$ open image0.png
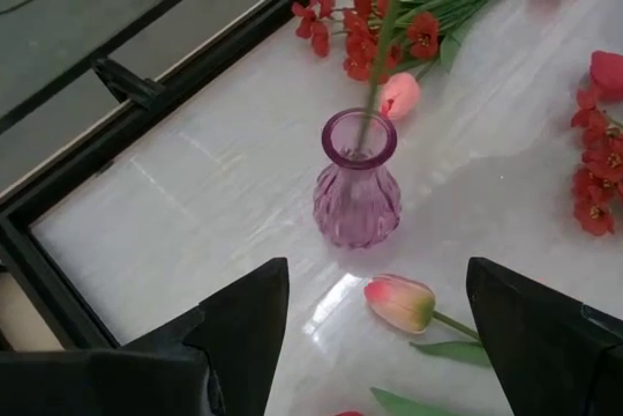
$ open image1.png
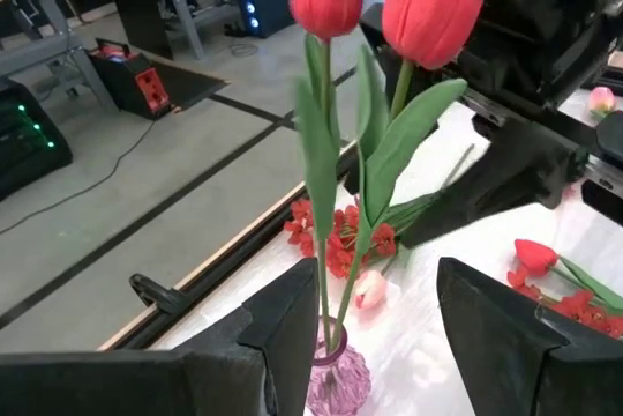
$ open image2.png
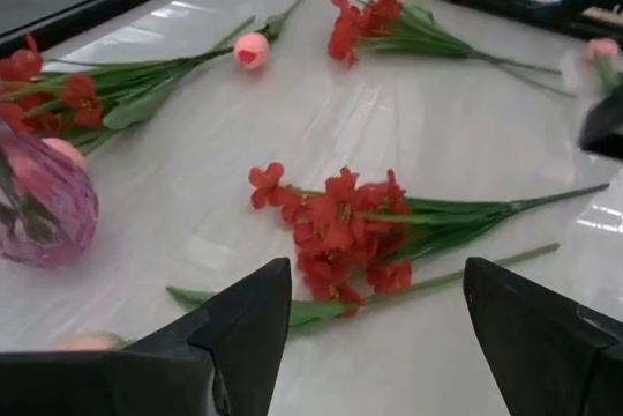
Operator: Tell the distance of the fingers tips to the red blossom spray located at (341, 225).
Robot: 72 mm
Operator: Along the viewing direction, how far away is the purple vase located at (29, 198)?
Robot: 177 mm
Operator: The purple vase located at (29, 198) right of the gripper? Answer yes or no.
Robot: no
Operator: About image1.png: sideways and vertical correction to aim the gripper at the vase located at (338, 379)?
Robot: left: 15 mm; down: 155 mm
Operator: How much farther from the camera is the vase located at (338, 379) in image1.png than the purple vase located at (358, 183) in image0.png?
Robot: 71 mm
